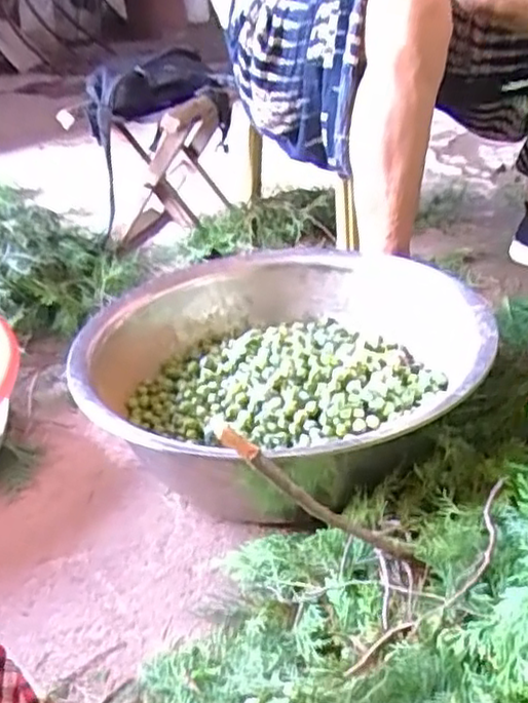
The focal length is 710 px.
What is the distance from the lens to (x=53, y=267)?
3.834 ft

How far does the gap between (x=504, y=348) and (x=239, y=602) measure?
20.29 inches

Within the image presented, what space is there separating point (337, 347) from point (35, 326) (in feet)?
1.629

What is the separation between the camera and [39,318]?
110.3cm

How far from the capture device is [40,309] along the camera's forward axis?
1102 millimetres

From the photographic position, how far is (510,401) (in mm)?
807

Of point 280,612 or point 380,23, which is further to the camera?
point 380,23

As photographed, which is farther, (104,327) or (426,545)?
(104,327)

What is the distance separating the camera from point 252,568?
632 mm

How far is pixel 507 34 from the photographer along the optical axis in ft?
3.292

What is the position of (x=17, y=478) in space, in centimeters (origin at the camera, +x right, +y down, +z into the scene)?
(-29.3, 15.2, 83.4)

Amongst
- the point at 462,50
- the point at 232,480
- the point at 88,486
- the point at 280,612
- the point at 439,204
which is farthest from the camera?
the point at 439,204

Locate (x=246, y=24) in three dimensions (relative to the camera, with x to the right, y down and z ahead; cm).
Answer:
(-2.4, -43.5, 101.3)

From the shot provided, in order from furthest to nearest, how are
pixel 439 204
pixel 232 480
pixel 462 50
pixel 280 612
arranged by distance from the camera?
pixel 439 204
pixel 462 50
pixel 232 480
pixel 280 612

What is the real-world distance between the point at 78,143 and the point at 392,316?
147.2cm

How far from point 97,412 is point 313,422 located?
0.779 ft

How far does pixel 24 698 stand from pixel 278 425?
49.3cm

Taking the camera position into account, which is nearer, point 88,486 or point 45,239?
point 88,486

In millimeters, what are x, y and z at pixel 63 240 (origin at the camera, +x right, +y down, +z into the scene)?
(-340, -184, 1233)

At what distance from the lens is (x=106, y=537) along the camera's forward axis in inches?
29.82

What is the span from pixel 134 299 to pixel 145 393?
0.392 feet

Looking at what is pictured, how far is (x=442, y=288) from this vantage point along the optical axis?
33.99 inches

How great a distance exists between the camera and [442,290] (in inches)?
33.93
